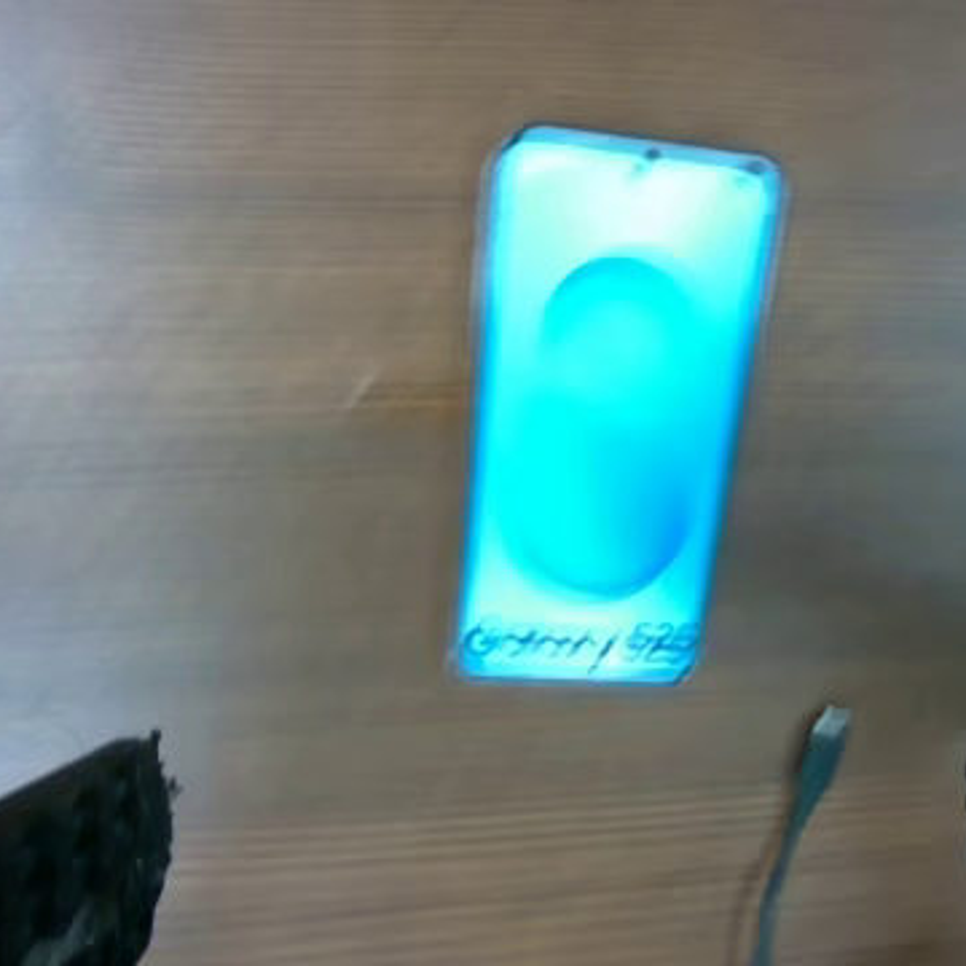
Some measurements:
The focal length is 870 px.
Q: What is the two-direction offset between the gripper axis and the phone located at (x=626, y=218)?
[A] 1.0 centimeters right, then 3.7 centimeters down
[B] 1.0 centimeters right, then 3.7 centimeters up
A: [B] 1.0 centimeters right, then 3.7 centimeters up
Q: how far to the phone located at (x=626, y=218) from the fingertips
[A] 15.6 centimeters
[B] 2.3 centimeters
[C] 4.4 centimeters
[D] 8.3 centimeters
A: [A] 15.6 centimeters
